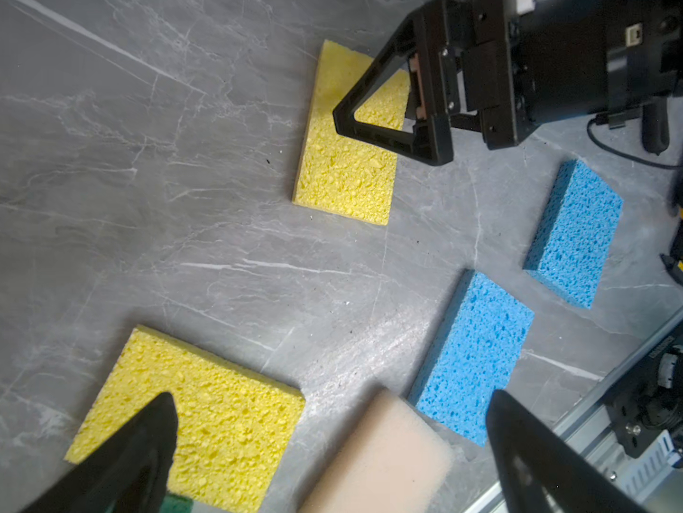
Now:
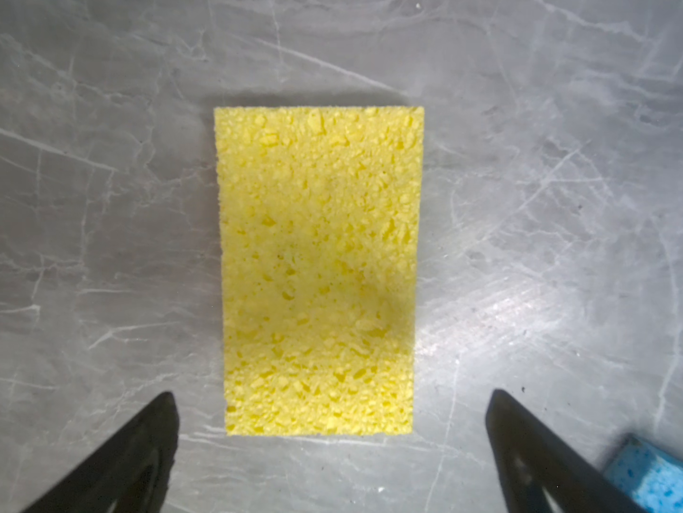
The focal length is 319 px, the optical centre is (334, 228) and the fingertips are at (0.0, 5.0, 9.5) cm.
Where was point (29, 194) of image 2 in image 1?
[144, 97]
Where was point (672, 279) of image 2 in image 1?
[474, 190]
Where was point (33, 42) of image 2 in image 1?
[166, 15]
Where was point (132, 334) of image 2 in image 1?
[201, 194]
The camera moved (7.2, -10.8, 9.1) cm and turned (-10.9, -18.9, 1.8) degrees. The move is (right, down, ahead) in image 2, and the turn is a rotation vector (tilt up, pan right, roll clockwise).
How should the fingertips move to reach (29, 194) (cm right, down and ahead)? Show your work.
Same point in image 1: (144, 97)
Lens distortion: small
With the camera's turn undone = (144, 97) rotated by (10.9, 18.9, -1.8) degrees = (252, 47)
Parallax in x = 252 − 29 = 223 px
Pixels from centre = 252 − 334 = -82 px
Depth = (focal length × move right − pixels from centre × move ahead) ÷ parallax = (319 × 7.2 − (-82) × 9.1) ÷ 223 = (2296.8 − (-746.2)) ÷ 223 = 3043 ÷ 223 = 13.6 cm
Right of the camera ≈ -13.0 cm
Down from the camera ≈ -1.3 cm
Offset = (right, down, depth) − fingertips = (-13.0, -1.3, 13.6) − (0.0, 5.0, 9.5) = (-13.0, -6.3, 4.1) cm
Is that point where the fingertips would close? no
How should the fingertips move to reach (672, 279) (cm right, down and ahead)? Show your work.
Same point in image 1: (474, 190)
Lens distortion: small
With the camera's turn undone = (474, 190) rotated by (10.9, 18.9, -1.8) degrees = (637, 100)
Parallax in y = 100 − 279 = -179 px
Pixels from centre = 100 − 228 = -128 px
Depth = (focal length × move down − pixels from centre × move ahead) ÷ parallax = (319 × (-10.8) − (-128) × 9.1) ÷ (-179) = (-3445.2 − (-1164.8)) ÷ (-179) = -2280.4 ÷ (-179) = 12.7 cm
Right of the camera = (x − centre x) × depth ÷ focal length = (672 − 334) × 12.7 ÷ 319 = 13.5 cm
Down from the camera = (y − centre y) × depth ÷ focal length = (279 − 228) × 12.7 ÷ 319 = 2.0 cm
Offset = (right, down, depth) − fingertips = (13.5, 2.0, 12.7) − (0.0, 5.0, 9.5) = (13.5, -3.0, 3.2) cm
Is that point where the fingertips would close? no
